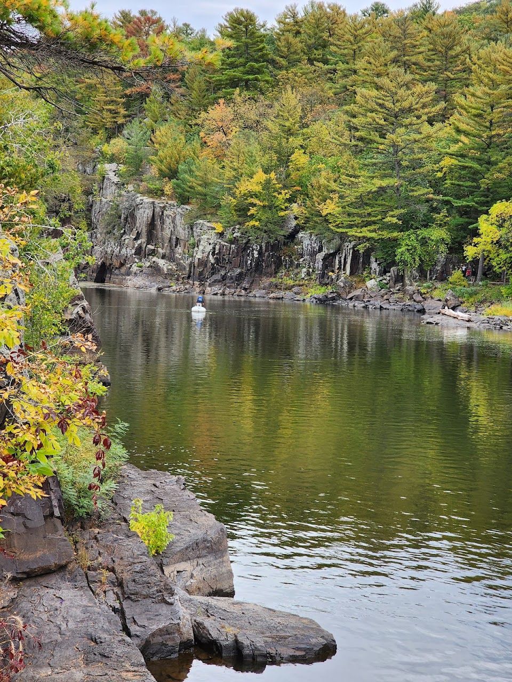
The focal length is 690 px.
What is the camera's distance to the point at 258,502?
1619 centimetres

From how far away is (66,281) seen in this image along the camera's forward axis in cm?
2138

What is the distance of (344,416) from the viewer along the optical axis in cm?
2492

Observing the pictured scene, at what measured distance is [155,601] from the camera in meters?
9.92

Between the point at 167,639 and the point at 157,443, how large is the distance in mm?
10892

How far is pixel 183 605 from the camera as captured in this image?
10508 millimetres

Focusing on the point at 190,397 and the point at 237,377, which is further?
the point at 237,377

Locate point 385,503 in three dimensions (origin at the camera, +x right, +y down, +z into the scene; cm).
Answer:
(307, 385, 1645)

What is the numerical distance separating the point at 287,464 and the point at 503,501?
5.63 meters

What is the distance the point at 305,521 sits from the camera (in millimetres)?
15180

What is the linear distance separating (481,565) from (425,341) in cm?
3341

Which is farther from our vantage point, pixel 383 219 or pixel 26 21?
pixel 383 219

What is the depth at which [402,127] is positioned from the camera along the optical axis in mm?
74250

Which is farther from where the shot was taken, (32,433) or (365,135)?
(365,135)

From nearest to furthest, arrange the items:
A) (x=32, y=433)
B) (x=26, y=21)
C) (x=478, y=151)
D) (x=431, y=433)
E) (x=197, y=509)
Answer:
(x=32, y=433)
(x=26, y=21)
(x=197, y=509)
(x=431, y=433)
(x=478, y=151)

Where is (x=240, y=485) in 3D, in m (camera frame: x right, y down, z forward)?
(-0.39, 3.59, 17.17)

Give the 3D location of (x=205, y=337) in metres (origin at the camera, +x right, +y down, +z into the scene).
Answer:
(-3.24, -0.22, 44.62)

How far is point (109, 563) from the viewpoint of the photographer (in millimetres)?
10406

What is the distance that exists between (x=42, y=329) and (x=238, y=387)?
11.1 metres

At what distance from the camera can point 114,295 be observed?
3068 inches

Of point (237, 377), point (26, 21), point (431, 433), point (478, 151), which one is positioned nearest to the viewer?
point (26, 21)

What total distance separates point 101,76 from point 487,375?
26463mm

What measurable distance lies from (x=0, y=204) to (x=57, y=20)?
4518 millimetres
